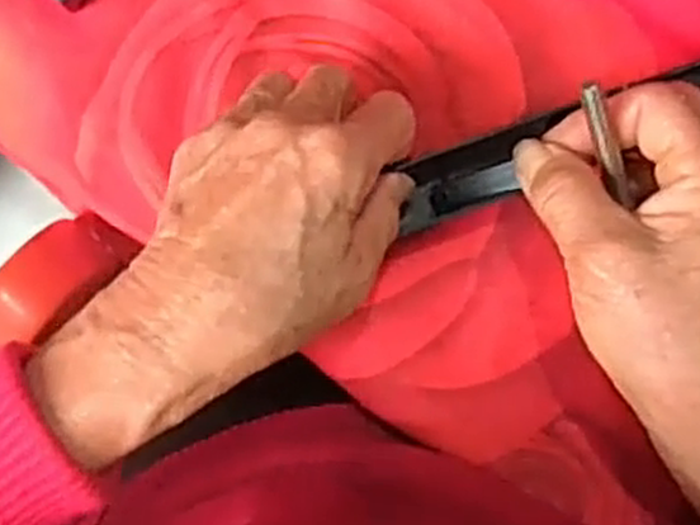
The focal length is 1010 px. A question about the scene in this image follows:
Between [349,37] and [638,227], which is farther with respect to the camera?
[349,37]

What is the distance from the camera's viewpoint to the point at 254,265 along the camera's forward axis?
29.6cm

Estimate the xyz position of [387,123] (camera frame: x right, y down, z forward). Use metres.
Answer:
(0.012, -0.045, 0.322)

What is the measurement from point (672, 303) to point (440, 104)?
123 millimetres

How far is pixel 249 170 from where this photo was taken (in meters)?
0.305

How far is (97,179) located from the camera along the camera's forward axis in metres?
0.385

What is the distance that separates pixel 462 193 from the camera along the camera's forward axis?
14.91 inches

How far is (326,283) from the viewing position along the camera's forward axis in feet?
1.003

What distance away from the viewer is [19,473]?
0.286 metres

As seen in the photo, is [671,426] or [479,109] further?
[479,109]

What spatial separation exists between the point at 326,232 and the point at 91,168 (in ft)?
0.420

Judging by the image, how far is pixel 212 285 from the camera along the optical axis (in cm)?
29.4

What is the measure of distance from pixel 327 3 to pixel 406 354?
0.136 m

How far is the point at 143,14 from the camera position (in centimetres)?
37.3

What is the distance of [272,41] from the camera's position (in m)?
0.379

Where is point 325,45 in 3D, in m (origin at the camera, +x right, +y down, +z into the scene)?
(-0.010, -0.084, 0.381)

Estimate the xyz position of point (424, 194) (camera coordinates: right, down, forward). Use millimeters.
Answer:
(27, -26, 380)

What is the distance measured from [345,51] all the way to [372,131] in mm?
79

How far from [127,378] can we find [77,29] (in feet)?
0.495

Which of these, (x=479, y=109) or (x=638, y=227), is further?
(x=479, y=109)

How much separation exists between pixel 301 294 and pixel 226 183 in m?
0.042
